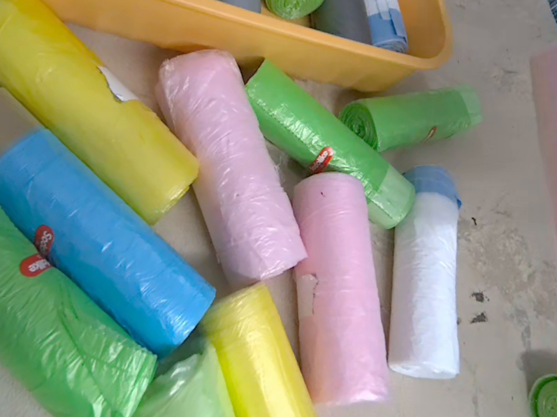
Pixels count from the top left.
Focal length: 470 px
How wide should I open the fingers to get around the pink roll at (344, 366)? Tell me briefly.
The width across the pink roll at (344, 366) works out to 4.8 centimetres.
